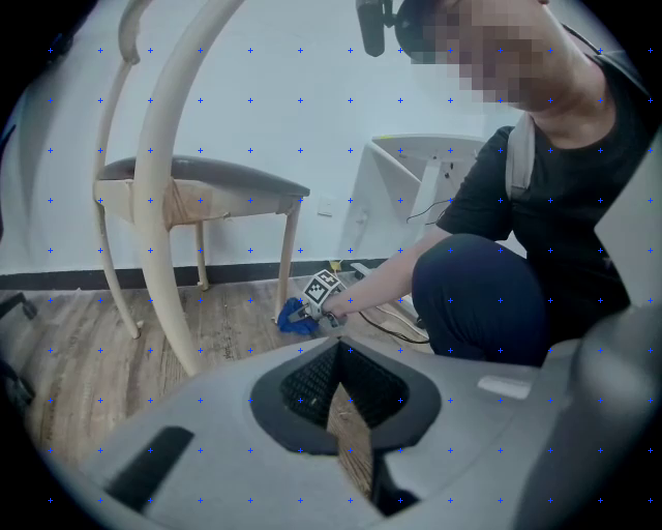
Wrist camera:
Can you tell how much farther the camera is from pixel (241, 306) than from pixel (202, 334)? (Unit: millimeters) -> 150 mm
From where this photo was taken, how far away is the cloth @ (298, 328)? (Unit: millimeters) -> 469 mm
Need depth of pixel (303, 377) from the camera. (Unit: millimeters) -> 70 mm
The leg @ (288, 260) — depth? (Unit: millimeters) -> 411 mm
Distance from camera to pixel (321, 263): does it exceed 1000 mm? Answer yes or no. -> no
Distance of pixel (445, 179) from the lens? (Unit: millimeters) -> 552 mm
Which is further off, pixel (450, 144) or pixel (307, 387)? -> pixel (450, 144)
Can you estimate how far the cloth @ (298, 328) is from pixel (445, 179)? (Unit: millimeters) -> 841 mm
